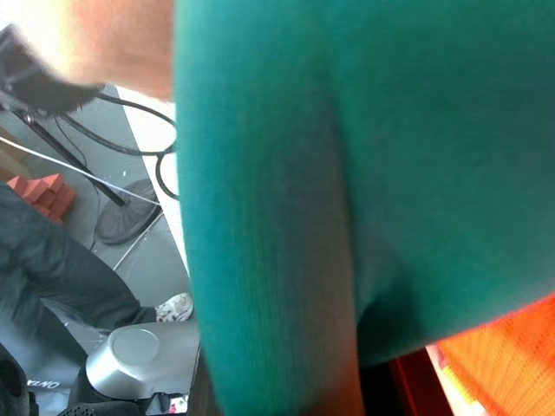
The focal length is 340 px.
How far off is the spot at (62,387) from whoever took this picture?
Roughly 69.3 cm.

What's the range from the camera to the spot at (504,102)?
Roughly 5.2 cm.

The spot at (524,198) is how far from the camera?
Roughly 5.6 cm.

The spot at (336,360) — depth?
Roughly 5.5 cm.

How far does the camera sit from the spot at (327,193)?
Roughly 5.3 cm.

